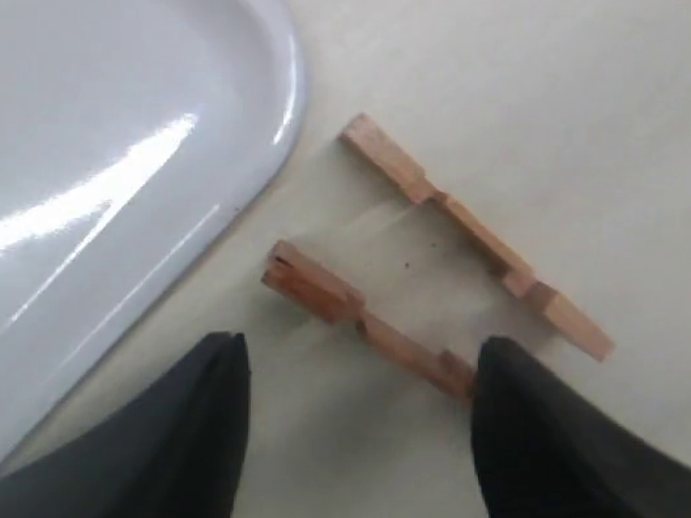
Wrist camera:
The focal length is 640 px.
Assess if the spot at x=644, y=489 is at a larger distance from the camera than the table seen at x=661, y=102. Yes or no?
no
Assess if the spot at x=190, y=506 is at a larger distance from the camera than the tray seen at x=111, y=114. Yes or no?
no
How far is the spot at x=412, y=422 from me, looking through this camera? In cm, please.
about 16.4 cm
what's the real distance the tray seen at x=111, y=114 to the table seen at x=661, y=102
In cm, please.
about 13.3 cm
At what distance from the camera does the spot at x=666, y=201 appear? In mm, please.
about 161 mm
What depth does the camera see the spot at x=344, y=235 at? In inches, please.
about 6.2 in
